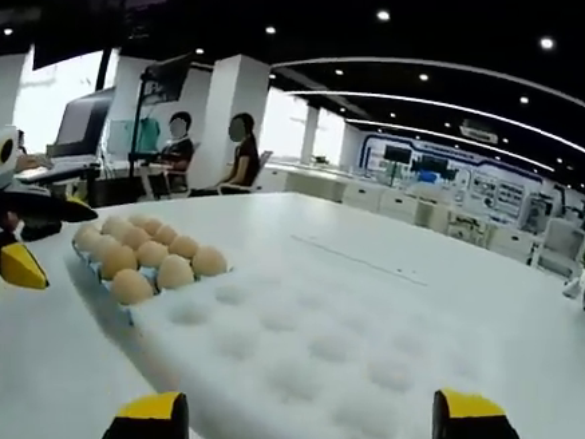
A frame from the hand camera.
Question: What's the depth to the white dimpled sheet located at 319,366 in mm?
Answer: around 175 mm

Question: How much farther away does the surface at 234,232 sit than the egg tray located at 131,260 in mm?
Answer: around 325 mm

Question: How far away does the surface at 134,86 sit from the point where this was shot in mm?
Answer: around 3975 mm

